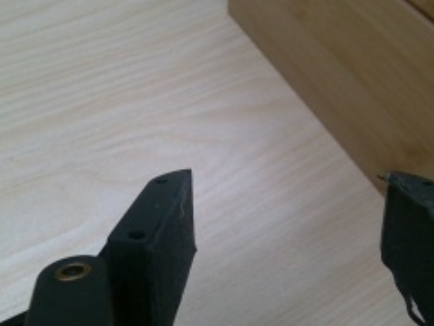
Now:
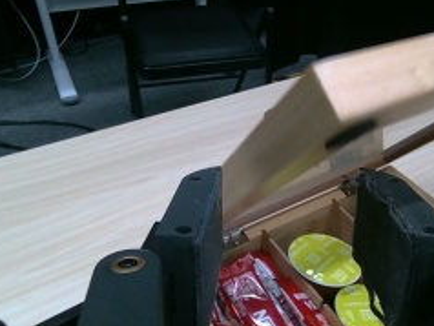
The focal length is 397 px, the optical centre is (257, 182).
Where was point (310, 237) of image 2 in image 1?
out of view
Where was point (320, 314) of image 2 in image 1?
out of view
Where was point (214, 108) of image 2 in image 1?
out of view
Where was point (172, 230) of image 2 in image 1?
on the gripper
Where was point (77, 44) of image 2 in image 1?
out of view
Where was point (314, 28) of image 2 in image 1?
out of view
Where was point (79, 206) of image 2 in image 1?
out of view
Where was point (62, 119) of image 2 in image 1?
out of view
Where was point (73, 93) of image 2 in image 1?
out of view
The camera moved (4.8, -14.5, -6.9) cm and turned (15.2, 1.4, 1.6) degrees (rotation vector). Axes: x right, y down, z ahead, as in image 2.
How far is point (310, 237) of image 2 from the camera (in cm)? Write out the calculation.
In image 1: out of view, so can't triangulate
Estimated depth ≈ 30.0 cm
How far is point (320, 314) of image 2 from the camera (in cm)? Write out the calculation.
In image 1: out of view, so can't triangulate
Estimated depth ≈ 25.3 cm
